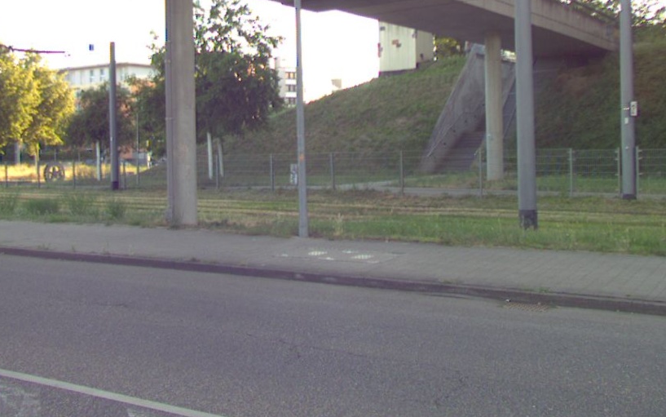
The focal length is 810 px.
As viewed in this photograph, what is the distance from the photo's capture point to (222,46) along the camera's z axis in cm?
3534

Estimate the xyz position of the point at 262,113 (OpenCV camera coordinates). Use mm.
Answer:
(-2945, -3758, 33199)

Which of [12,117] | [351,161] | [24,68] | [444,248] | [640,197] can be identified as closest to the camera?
[444,248]

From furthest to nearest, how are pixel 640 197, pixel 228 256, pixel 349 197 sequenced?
pixel 349 197 → pixel 640 197 → pixel 228 256

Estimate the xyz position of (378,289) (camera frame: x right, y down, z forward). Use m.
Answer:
(0.52, 0.94, 10.19)

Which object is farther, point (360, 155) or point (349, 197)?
point (360, 155)

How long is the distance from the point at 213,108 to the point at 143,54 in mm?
5098

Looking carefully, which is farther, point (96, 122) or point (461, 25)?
point (96, 122)

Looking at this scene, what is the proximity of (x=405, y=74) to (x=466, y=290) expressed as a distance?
37.9 meters

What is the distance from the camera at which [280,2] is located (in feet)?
78.3

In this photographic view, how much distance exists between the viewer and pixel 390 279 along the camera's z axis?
10.3 m

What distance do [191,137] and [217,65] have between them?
16499 millimetres

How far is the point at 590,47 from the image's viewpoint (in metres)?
39.1

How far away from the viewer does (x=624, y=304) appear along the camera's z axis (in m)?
9.06

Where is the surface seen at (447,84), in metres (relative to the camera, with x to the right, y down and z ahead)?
(5.83, -6.35, 43.76)

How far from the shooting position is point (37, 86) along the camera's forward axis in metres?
52.4

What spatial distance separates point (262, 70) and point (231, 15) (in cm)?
261

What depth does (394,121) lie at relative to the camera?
42.7 meters

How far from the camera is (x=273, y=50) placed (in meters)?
34.6

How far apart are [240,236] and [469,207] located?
35.6 ft

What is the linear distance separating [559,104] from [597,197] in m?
15.4

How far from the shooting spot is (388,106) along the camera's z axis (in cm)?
4396

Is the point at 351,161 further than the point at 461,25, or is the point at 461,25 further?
the point at 351,161
